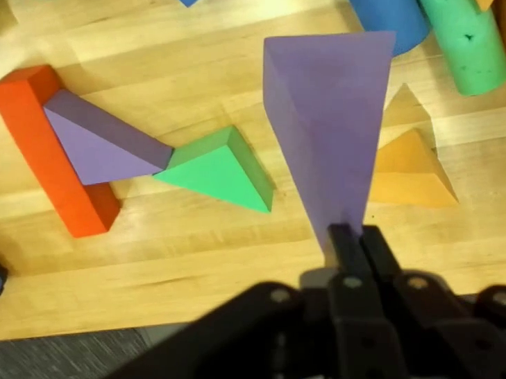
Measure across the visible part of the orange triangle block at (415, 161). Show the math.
Actual span ≈ 5.9 cm
Opposite edges: (413, 205), (418, 131)
Span in pixels = √((418 − 413)² + (205 − 131)²) = 74 px
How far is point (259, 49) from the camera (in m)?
0.384
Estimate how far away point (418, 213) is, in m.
0.459
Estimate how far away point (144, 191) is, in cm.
46.9
